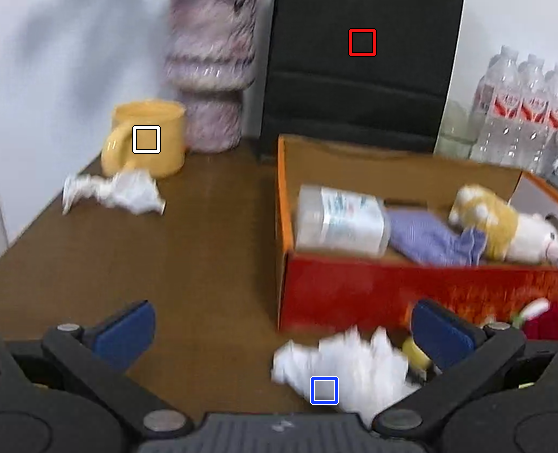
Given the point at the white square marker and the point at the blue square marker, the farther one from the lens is the point at the white square marker.
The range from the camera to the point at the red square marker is 49.3 cm.
